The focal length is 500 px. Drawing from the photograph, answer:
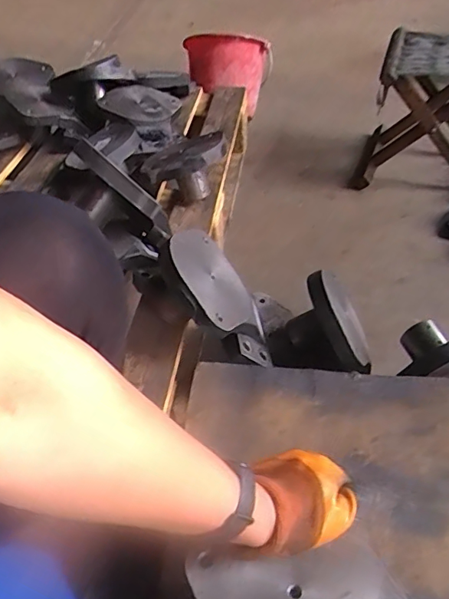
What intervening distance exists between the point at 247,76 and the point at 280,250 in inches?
19.34

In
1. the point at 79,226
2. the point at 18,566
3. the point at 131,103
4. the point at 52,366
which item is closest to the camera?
the point at 52,366

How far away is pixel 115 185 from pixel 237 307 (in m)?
0.22

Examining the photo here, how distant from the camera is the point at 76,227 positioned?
0.30 meters

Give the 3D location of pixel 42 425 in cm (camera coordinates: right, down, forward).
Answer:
(-8.6, 6.0, 22.6)

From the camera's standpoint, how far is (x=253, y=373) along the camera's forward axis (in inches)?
22.46

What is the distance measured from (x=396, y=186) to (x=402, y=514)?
829 mm

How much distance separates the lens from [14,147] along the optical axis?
101.7 centimetres

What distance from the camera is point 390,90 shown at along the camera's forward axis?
108.7 centimetres

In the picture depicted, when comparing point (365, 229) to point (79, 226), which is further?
point (365, 229)

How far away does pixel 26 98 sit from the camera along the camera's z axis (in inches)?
43.01

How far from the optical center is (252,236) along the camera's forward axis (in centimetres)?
109.5

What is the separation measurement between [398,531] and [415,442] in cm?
9.0

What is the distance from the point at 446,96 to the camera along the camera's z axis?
1034 mm

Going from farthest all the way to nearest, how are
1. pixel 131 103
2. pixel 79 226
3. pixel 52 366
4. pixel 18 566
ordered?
pixel 131 103, pixel 18 566, pixel 79 226, pixel 52 366

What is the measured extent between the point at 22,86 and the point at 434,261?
94.3cm

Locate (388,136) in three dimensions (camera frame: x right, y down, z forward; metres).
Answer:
(0.354, -0.350, 1.127)

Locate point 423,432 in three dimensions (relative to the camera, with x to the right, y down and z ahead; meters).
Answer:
(0.200, 0.135, 0.503)

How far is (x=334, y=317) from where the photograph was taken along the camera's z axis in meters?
0.62

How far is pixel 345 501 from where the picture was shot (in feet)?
1.24

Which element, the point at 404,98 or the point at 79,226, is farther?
the point at 404,98

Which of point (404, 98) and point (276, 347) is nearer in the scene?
point (276, 347)

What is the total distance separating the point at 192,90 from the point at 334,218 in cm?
47.8
